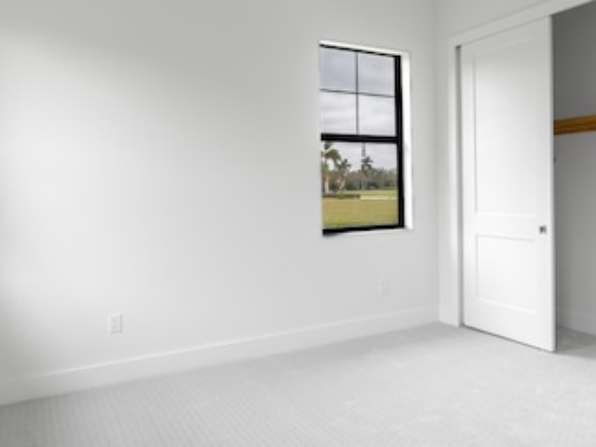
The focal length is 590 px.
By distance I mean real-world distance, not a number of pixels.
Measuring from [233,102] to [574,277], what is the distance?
281 cm

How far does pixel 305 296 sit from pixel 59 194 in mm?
1686

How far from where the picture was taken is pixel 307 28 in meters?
4.02

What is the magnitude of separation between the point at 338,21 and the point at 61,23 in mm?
1808

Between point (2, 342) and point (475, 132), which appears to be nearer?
point (2, 342)

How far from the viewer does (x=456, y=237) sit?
4458mm

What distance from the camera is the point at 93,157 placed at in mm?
3449

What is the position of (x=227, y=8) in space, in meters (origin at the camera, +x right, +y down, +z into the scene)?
(-0.44, -1.38, 3.76)

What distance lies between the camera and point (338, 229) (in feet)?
14.1

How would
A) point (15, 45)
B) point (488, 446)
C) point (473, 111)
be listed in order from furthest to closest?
point (473, 111)
point (15, 45)
point (488, 446)

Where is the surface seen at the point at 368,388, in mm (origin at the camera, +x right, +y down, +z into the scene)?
(397, 906, 3252)

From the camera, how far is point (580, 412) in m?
2.76

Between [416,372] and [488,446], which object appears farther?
[416,372]

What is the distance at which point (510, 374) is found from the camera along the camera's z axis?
336cm

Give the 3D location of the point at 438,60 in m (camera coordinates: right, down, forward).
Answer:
(1.12, -1.30, 4.53)

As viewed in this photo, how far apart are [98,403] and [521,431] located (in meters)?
2.14

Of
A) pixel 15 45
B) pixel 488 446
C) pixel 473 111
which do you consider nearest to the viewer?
pixel 488 446

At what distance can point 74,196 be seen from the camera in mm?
3422

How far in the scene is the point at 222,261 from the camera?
3.82 meters

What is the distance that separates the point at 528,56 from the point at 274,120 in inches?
69.2

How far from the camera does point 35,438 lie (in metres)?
2.83

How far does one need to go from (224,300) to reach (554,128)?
102 inches

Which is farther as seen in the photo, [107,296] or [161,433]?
[107,296]
